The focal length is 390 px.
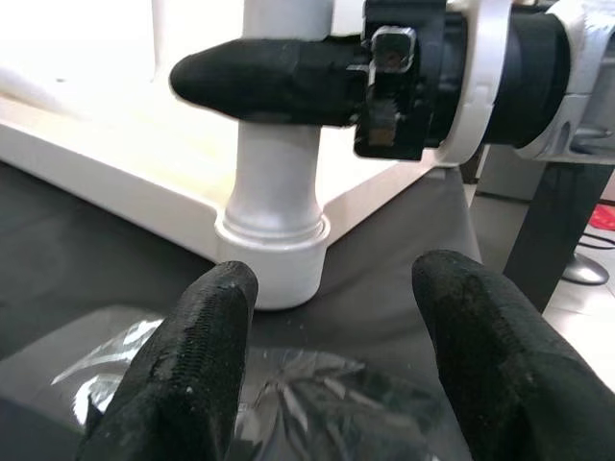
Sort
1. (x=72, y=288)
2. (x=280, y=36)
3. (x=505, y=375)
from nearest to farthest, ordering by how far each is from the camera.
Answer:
(x=505, y=375)
(x=280, y=36)
(x=72, y=288)

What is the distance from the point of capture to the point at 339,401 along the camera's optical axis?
0.16m

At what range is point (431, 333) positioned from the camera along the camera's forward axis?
88 mm

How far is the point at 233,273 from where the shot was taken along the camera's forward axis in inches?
3.63

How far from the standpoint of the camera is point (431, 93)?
5.27 inches

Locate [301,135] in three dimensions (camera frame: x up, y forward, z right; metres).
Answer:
(0.043, 0.175, -0.003)

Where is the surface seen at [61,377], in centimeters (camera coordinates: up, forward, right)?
(-5.9, 15.9, -10.0)

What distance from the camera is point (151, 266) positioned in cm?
23.8

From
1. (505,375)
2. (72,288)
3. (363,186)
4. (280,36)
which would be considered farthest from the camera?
(363,186)

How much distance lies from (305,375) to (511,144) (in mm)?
130

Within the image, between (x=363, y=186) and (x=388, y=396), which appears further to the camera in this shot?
(x=363, y=186)

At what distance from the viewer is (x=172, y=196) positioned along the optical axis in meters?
0.24

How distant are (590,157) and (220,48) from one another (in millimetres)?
151

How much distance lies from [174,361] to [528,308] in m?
0.06

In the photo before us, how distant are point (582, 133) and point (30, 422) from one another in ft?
0.75

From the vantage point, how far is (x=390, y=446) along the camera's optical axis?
0.14 metres

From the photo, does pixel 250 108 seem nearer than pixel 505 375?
No

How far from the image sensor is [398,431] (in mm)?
150

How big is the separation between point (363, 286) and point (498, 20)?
0.16 m

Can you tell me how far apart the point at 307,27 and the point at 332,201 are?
0.12 m

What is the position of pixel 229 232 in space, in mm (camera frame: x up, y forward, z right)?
(0, 204, -41)

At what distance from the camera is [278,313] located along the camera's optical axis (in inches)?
8.35

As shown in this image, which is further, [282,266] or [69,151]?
[69,151]
